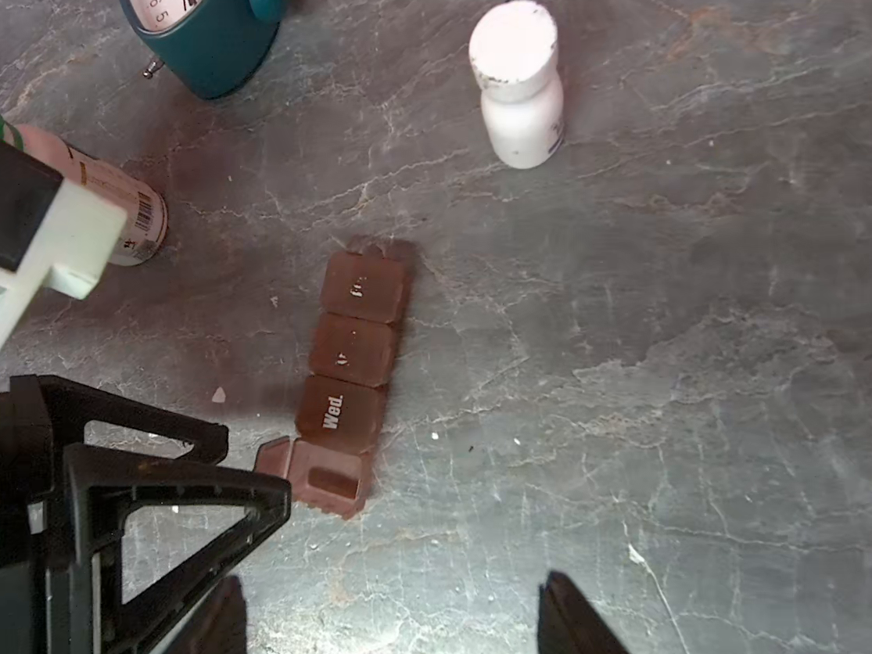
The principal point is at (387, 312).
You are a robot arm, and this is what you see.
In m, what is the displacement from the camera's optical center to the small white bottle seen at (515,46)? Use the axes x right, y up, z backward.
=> [0.048, 0.089, -0.192]
